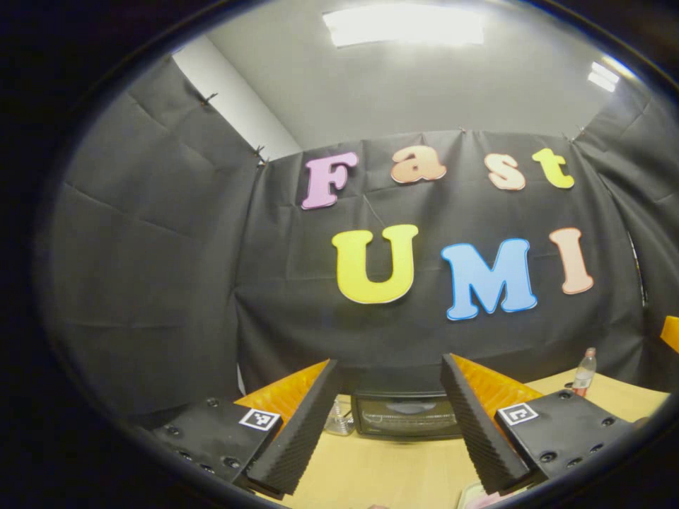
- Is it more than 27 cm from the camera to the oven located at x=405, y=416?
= yes
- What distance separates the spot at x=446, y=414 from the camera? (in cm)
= 36.1
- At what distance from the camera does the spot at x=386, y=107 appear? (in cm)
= 217.4
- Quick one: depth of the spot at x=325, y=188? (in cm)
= 112.7
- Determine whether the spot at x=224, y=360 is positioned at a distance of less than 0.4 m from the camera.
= no
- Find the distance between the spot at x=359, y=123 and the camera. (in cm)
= 250.3
